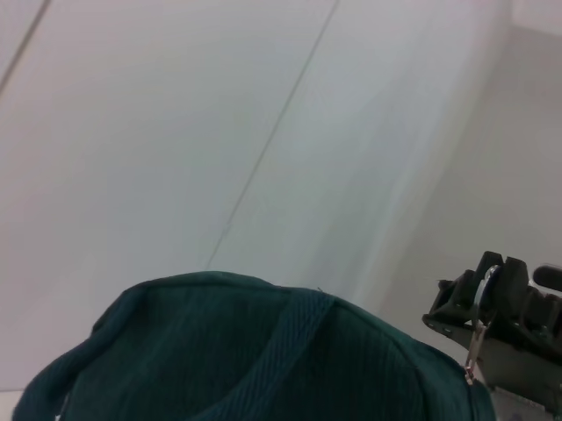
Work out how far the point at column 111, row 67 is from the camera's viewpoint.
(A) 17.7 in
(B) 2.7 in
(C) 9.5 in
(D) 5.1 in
A
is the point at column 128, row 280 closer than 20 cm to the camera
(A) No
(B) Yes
A
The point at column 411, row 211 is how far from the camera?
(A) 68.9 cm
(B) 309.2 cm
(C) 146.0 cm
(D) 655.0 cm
C
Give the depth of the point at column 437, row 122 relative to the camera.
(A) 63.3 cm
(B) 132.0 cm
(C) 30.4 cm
B
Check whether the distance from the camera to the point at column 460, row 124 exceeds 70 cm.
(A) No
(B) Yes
B
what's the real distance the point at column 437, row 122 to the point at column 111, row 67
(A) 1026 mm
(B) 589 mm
A
